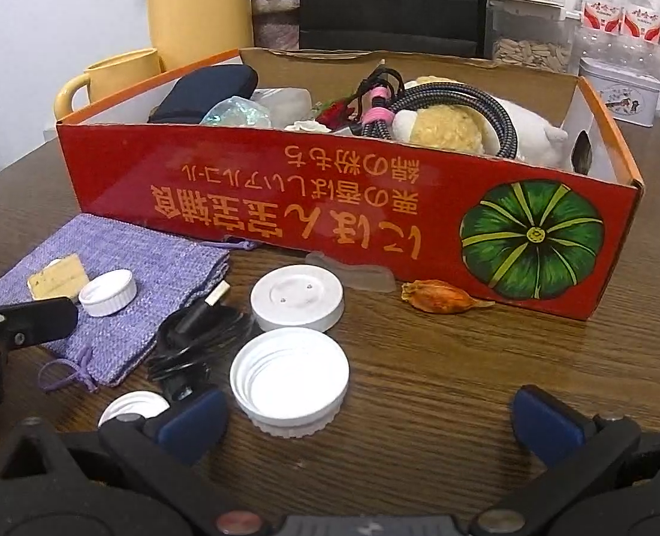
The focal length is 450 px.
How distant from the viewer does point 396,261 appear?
0.660 feet

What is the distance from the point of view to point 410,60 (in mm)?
351

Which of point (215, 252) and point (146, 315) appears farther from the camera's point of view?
point (215, 252)

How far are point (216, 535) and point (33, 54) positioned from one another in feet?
4.669

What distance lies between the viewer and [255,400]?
144mm

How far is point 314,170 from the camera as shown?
0.188 m

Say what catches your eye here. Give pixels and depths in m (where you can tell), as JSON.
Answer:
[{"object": "coiled black cable", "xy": [193, 337]}, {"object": "white round disc", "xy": [297, 297], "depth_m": 0.192}, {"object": "pale plush toy", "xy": [535, 134], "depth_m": 0.268}, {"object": "dried orange husk", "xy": [442, 295], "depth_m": 0.187}, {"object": "large white screw cap", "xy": [289, 379], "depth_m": 0.149}]

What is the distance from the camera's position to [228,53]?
393 mm

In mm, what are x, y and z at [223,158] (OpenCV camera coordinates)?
(-51, -51, 203)

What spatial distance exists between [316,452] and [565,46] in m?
0.543

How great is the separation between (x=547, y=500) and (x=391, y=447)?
8.9 centimetres

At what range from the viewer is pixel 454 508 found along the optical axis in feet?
0.395

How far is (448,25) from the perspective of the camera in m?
0.496

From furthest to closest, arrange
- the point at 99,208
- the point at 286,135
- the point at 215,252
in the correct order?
the point at 99,208 → the point at 215,252 → the point at 286,135

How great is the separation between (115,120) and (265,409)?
25.0 centimetres

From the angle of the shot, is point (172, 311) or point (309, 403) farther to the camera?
point (172, 311)

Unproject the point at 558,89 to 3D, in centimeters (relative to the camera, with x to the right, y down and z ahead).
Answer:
(18.3, -14.9, 31.1)

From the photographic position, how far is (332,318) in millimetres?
185
